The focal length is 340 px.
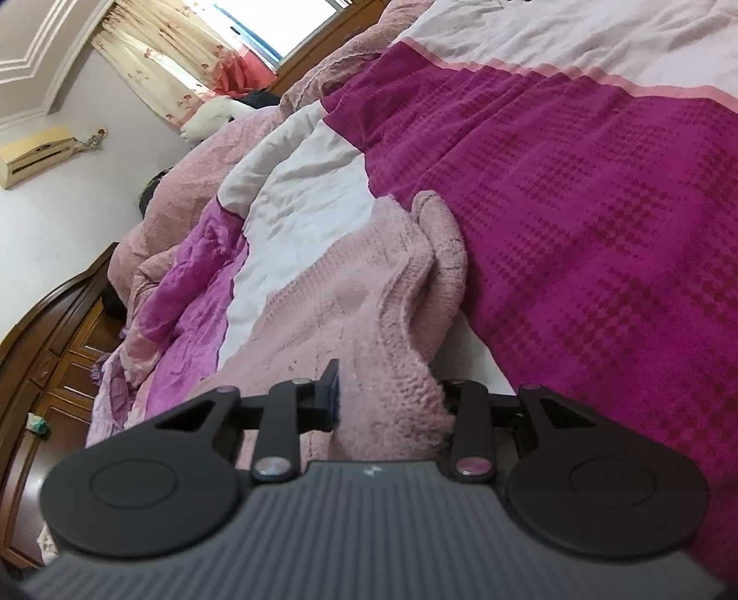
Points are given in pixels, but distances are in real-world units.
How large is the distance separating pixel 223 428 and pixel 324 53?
2389mm

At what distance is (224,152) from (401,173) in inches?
39.54

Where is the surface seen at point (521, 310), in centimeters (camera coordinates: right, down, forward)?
(6.4, 1.2, 14.0)

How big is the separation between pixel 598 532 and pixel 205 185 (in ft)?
3.884

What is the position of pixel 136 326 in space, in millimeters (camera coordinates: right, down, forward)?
(-594, 109, 705)

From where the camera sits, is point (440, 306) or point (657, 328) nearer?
point (657, 328)

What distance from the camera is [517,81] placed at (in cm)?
23.6

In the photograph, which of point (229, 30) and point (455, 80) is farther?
point (229, 30)

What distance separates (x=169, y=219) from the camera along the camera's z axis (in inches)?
40.43

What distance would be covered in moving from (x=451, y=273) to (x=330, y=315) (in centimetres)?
7.5

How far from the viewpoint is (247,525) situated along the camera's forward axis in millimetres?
40

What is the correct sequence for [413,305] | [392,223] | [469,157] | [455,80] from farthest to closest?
[455,80]
[469,157]
[392,223]
[413,305]

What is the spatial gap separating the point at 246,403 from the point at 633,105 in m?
0.245

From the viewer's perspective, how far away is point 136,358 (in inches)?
29.22

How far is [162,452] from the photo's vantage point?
0.052 meters

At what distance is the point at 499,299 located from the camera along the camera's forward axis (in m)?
0.151

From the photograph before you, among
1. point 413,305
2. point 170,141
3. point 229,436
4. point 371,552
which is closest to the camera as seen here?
point 371,552

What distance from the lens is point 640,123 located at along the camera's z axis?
0.130 metres

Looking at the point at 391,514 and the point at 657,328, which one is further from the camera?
the point at 657,328

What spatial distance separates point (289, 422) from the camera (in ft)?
0.235

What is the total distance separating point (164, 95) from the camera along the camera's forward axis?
2007 mm

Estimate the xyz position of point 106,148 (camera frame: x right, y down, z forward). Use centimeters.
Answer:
(-237.0, -118.4, 217.8)

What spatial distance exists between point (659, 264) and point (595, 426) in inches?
2.87
